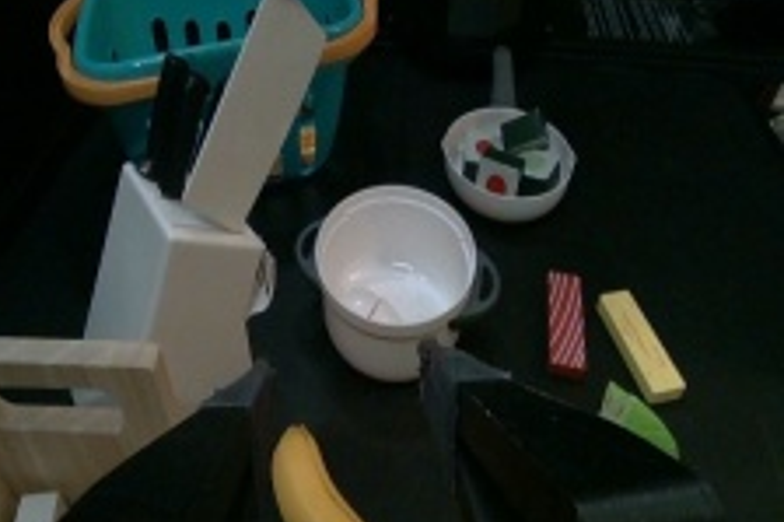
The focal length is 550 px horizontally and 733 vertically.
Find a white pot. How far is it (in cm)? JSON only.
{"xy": [397, 268], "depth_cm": 43.1}
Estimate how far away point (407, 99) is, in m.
0.588
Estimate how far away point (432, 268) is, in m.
0.417
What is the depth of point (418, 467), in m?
0.352
